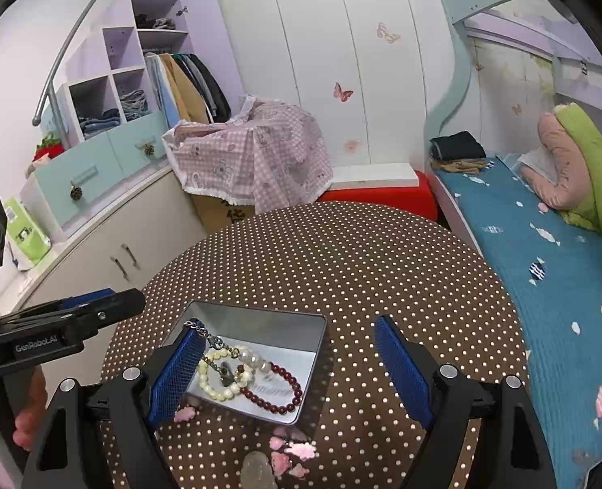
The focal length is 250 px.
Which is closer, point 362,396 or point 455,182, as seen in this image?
point 362,396

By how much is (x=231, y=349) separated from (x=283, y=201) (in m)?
0.822

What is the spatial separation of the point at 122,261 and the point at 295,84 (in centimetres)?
139.9

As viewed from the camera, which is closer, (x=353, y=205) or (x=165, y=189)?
(x=353, y=205)

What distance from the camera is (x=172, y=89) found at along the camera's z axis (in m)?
0.992

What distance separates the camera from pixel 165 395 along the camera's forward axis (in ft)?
0.212

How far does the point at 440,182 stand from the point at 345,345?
127.5 centimetres

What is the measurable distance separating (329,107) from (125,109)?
1186 mm

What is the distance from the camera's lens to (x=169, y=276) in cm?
40.9

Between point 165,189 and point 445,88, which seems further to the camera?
point 445,88

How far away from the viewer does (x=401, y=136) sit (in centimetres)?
143.8

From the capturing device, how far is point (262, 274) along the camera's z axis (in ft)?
1.196

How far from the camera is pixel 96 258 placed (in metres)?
0.658

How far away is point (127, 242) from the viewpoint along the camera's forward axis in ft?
2.624

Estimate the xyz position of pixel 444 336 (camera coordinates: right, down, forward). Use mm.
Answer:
(153, 94, 221)

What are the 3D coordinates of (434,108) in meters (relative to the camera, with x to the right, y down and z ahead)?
(0.847, -0.863, 1.256)

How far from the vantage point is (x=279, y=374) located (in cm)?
22.1

